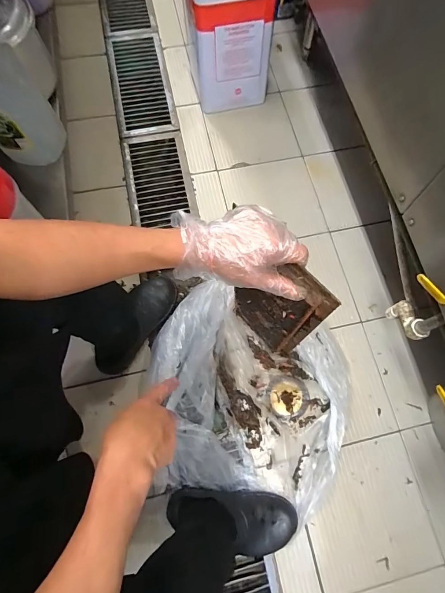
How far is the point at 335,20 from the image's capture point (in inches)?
39.43

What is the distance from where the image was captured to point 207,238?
1.320 feet

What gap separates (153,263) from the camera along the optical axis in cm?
40.2

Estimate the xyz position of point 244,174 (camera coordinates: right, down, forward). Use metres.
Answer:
(0.083, -0.417, 1.107)

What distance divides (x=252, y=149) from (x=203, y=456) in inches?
42.07

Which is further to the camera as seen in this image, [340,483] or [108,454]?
[340,483]

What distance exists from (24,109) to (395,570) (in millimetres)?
1353

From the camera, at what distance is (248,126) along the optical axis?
1.21m

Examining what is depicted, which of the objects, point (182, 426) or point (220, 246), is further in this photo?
point (182, 426)

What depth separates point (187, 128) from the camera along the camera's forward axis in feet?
3.96

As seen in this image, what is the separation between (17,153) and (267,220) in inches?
27.84

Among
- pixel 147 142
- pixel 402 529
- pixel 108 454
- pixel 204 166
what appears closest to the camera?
pixel 108 454

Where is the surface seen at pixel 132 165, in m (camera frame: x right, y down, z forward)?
(-0.300, -0.444, 1.121)

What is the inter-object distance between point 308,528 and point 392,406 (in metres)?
0.38

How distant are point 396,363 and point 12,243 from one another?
36.21 inches

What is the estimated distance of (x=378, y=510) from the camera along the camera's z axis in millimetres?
758

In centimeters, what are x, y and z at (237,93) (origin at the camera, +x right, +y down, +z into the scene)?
(5.8, -71.0, 113.4)

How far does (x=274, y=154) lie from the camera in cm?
124.1

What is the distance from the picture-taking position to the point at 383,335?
2.958 ft

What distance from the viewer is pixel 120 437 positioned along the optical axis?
0.37m

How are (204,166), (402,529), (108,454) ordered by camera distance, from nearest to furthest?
1. (108,454)
2. (402,529)
3. (204,166)

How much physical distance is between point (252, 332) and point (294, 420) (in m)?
0.26

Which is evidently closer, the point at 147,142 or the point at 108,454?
the point at 108,454
